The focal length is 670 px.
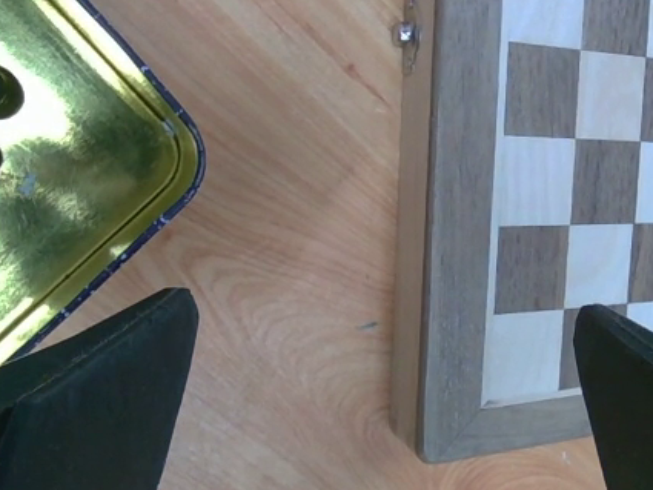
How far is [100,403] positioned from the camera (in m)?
0.107

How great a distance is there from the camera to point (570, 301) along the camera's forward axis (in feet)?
0.771

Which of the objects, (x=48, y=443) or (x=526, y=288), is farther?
(x=526, y=288)

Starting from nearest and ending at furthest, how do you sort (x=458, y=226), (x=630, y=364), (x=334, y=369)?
(x=630, y=364), (x=458, y=226), (x=334, y=369)

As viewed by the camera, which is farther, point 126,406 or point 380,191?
point 380,191

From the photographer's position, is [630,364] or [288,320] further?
[288,320]

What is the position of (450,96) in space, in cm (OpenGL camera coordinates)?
(4.0, 4.8, -20.9)

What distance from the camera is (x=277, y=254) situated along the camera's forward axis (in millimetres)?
224

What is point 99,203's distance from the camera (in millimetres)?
203

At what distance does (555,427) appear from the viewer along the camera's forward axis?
241 mm

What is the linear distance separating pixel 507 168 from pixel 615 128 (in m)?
0.048

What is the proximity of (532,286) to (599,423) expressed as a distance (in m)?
0.105

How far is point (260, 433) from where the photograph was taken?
231 mm

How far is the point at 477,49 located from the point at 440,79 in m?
0.016

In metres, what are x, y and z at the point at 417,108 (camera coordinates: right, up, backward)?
(0.031, 0.046, -0.219)

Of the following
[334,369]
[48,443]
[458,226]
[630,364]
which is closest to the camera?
[48,443]

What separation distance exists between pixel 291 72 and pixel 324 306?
0.080 metres

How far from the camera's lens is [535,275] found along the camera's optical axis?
228mm

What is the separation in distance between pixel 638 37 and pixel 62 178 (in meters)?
0.199

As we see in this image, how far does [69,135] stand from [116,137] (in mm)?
13

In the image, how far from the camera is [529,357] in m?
0.233

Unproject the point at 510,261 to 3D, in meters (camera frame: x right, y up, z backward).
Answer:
(0.064, -0.006, -0.225)

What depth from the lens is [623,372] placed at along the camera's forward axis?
116 mm
